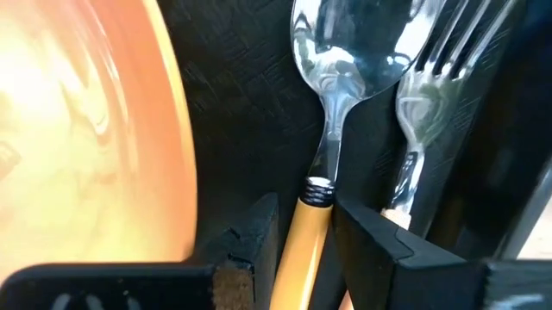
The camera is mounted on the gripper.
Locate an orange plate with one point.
[86, 129]

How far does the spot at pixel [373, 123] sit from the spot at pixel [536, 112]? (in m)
The distance is about 0.050 metres.

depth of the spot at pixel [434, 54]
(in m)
Its depth is about 0.092 metres.

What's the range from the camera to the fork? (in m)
That's 0.097 metres.

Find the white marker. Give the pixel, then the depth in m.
I don't see a white marker.

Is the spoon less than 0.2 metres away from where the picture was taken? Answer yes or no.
Yes

